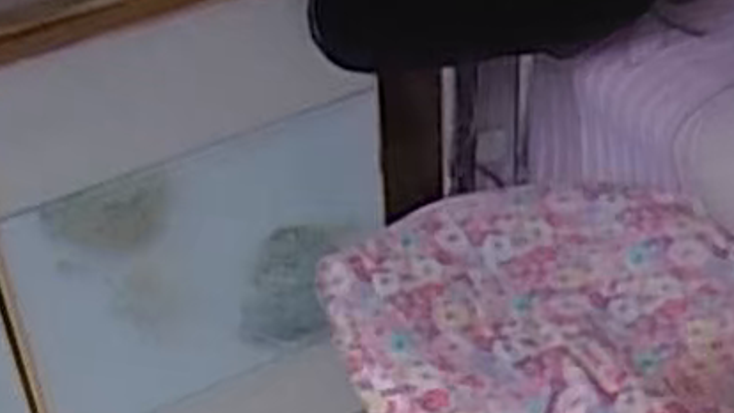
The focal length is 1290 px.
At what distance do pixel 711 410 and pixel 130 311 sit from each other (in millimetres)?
553

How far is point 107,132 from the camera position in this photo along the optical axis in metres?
1.10

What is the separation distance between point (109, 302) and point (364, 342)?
0.27 metres

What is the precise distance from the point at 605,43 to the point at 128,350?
0.56 m

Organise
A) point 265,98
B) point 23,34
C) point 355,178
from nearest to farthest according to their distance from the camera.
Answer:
point 23,34
point 265,98
point 355,178

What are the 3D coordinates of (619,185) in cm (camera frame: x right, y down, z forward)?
(24.6, -2.1, 125.4)

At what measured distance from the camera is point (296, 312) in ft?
4.44

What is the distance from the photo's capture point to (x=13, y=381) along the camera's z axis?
122.3 centimetres

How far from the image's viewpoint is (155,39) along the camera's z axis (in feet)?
3.51

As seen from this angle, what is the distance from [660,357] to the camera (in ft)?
3.54

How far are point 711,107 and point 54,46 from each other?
59.5 centimetres

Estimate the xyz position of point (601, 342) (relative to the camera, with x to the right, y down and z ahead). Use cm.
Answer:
(20.1, 11.7, 110.2)

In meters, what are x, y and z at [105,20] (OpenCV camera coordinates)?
(-0.209, -0.149, 1.035)

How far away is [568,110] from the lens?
4.305 ft

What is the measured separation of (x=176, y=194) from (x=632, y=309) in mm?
425

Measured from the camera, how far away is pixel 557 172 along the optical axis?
1.28m

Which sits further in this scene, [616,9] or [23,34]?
[616,9]

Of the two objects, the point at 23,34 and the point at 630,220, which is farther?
the point at 630,220

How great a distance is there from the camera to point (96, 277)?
1204mm

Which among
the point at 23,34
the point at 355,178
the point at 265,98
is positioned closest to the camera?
the point at 23,34

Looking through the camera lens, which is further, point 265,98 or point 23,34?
point 265,98

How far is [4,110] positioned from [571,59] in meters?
0.55

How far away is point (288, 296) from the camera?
4.389ft
